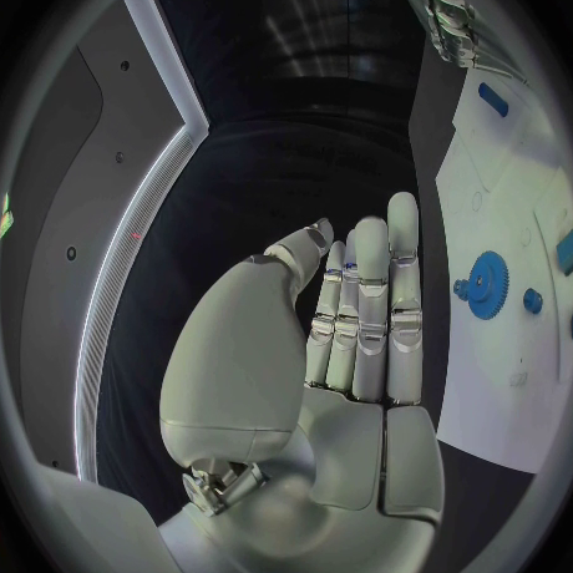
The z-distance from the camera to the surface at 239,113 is 1038 mm.
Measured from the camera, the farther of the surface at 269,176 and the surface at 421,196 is the surface at 269,176.
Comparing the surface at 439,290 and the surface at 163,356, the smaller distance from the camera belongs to the surface at 439,290.
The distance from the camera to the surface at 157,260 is 838 mm.
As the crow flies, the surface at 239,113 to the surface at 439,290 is 1511 mm.
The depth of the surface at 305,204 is 702 mm.
